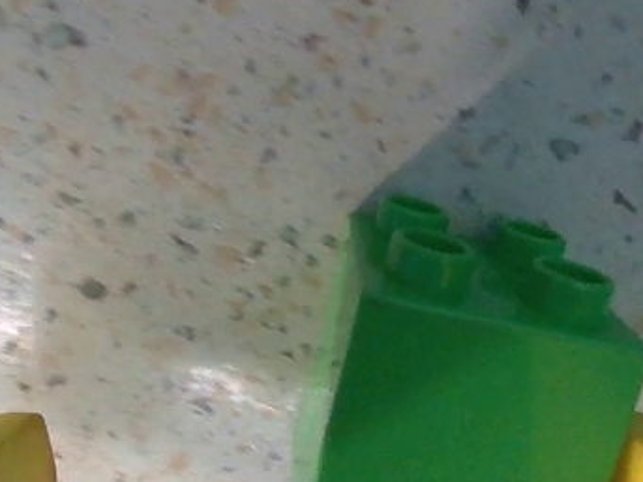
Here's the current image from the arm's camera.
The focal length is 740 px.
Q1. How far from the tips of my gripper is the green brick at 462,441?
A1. Approximately 2.2cm.

